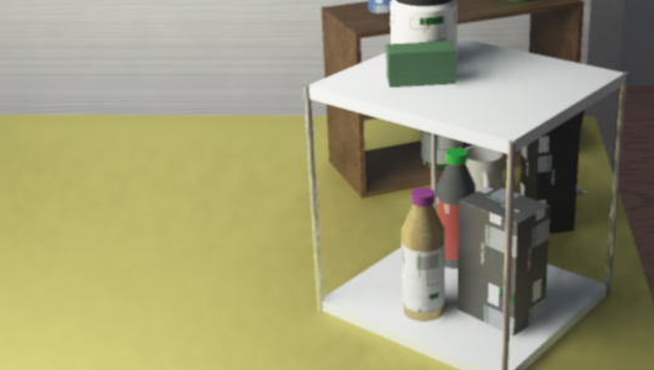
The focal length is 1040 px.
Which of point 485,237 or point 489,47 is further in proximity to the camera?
point 489,47

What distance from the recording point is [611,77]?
1288 millimetres

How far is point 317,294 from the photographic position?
1.433 meters

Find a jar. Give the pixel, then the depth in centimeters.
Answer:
(423, 12), 130.0 centimeters

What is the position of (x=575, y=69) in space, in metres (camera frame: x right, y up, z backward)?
(0.320, 0.149, -1.318)

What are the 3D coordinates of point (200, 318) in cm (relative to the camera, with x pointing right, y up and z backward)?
(-17.3, -18.4, -144.5)

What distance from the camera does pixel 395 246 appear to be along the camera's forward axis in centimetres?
160.0

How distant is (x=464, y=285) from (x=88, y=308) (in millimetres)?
530

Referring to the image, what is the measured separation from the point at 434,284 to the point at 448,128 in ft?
0.872

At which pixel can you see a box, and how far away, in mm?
(489,258), 1319 mm

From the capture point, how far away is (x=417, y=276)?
135.0 cm

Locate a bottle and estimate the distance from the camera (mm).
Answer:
[423,259], 1337 mm

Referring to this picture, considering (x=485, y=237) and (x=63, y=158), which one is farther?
(x=63, y=158)

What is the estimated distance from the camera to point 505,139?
1126mm

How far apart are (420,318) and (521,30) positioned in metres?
1.050

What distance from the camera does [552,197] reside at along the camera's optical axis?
5.185 feet

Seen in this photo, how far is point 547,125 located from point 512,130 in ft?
0.169

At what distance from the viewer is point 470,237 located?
133.3 centimetres

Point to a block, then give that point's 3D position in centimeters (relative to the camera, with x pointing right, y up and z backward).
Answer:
(421, 63), at (11.6, 15.0, -127.4)

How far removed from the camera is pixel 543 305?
53.64 inches
